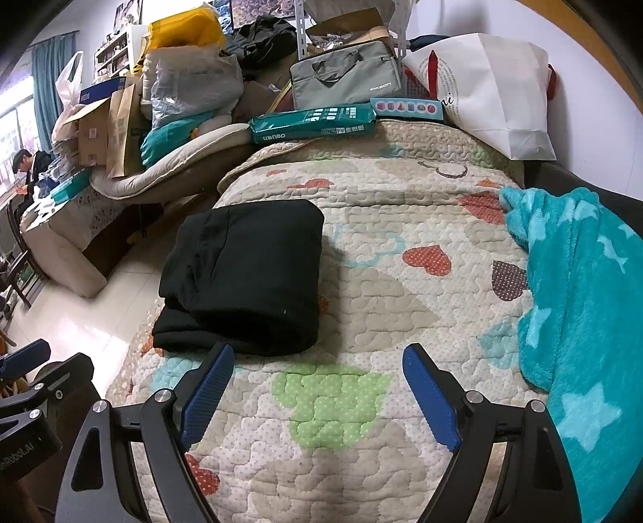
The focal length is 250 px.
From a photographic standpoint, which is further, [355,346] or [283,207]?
[283,207]

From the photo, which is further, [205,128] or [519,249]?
[205,128]

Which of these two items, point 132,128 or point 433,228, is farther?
point 132,128

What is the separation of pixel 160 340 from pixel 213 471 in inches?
5.51

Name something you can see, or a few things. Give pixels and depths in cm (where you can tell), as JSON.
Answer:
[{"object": "green paper ream", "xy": [314, 123], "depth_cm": 52.1}, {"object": "teal star-patterned fleece blanket", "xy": [583, 322]}]

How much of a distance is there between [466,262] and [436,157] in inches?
15.13

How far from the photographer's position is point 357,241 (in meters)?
0.323

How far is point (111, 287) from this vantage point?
0.837m

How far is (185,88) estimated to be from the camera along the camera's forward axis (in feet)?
1.763

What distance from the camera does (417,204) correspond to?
36.5 centimetres

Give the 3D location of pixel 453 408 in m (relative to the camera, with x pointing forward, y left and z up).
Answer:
(0.063, -0.044, -0.043)

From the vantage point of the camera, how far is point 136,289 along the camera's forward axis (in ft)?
2.671

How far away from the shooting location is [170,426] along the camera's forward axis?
2.19 inches

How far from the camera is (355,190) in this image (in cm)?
37.7

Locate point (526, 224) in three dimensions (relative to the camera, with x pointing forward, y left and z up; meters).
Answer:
(0.249, -0.294, 0.073)

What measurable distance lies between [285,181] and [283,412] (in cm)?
41.9

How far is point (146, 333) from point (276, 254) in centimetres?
20.2

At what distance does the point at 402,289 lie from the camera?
260mm
